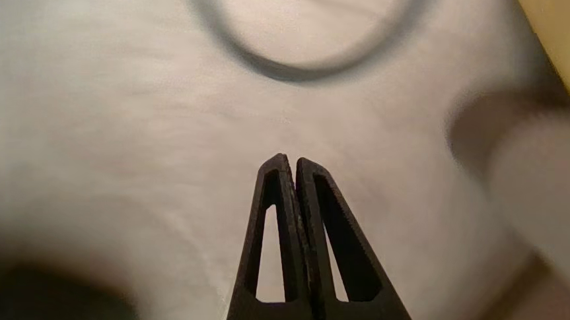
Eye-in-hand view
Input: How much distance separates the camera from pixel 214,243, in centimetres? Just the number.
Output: 58.4
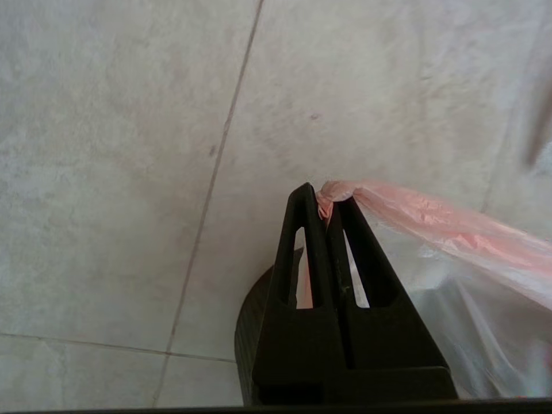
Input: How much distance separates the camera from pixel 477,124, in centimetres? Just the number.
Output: 40.5
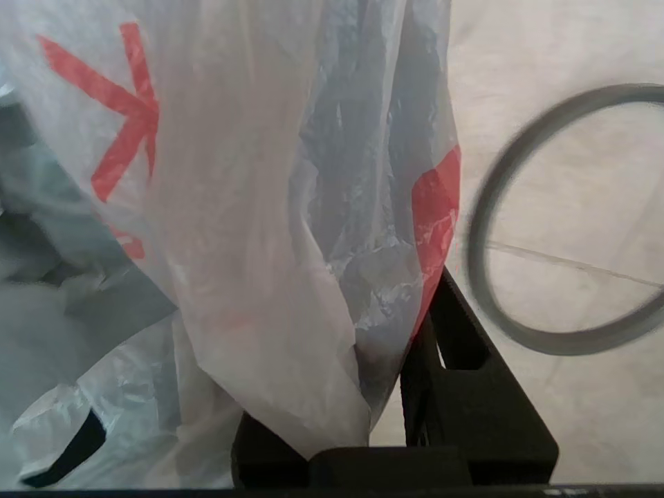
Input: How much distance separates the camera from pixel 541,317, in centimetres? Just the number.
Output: 43.5
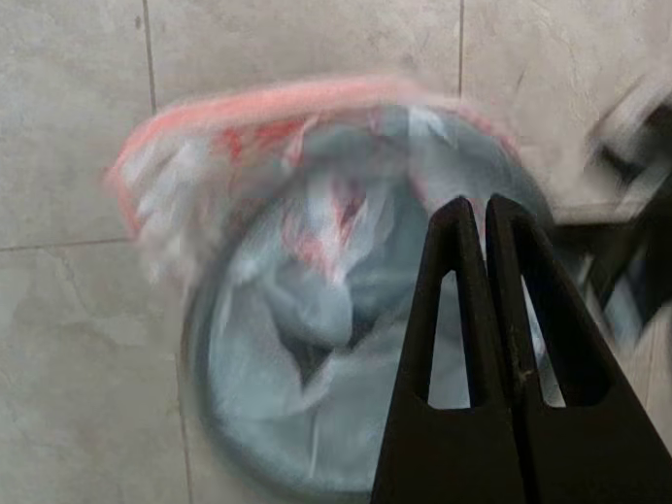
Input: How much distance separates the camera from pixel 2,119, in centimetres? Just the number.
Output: 58.4
